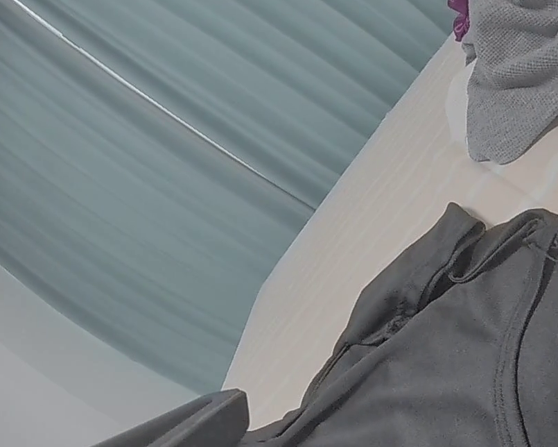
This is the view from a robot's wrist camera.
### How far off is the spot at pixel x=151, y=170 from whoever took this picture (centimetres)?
About 181.9 cm from the camera.

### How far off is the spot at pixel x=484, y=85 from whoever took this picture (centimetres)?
27.1 cm from the camera.

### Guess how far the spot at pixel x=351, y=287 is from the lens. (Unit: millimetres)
Somewhere near 462 mm.

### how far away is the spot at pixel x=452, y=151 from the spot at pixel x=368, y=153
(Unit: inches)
The distance is about 26.1 in.

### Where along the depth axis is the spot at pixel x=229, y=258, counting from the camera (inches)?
76.0 in from the camera.

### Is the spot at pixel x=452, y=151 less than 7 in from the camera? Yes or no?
no

